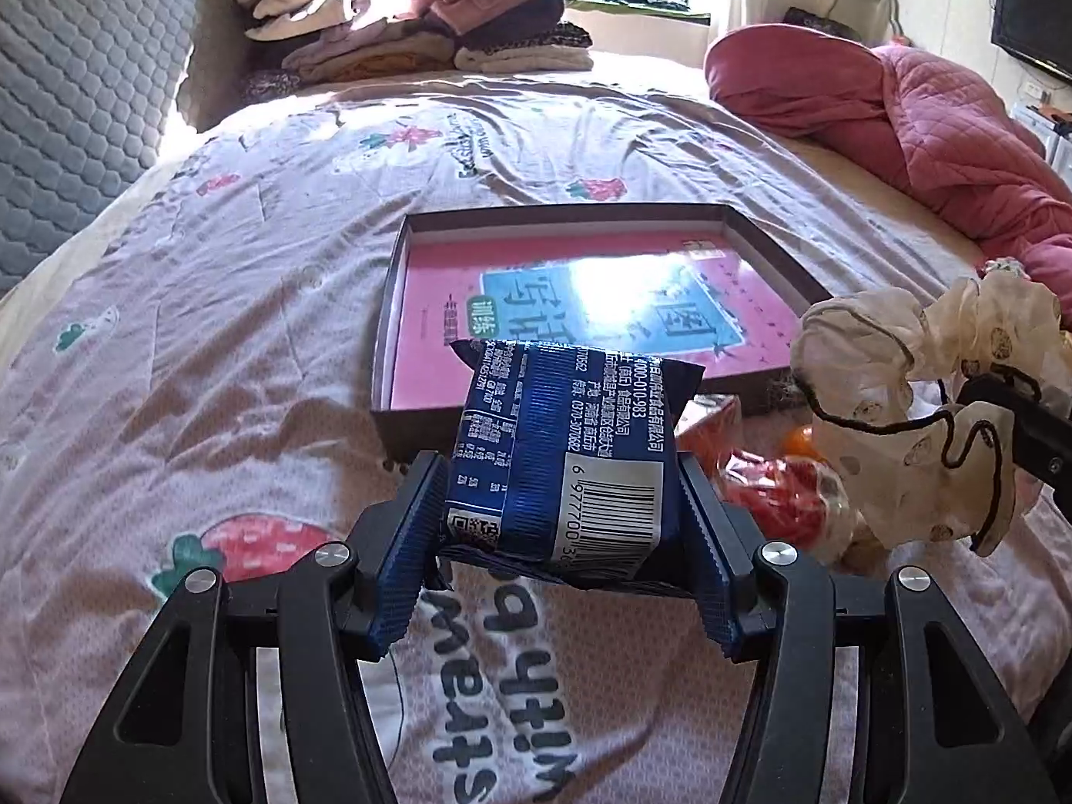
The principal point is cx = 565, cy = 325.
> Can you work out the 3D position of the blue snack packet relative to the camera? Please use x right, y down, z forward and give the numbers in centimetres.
0.1, 2.8, 9.7
